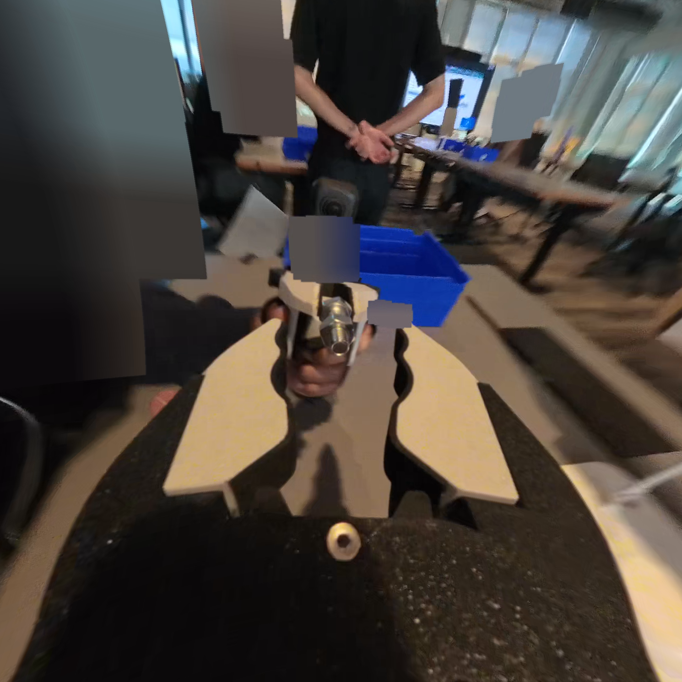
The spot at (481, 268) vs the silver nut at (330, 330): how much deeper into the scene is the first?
0.61 m.

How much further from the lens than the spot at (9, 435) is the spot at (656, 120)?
4.07 m.

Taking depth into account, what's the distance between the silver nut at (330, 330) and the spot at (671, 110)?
7.10 m.

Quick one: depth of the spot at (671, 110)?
4.16 m.

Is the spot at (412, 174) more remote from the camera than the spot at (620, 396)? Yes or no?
Yes.

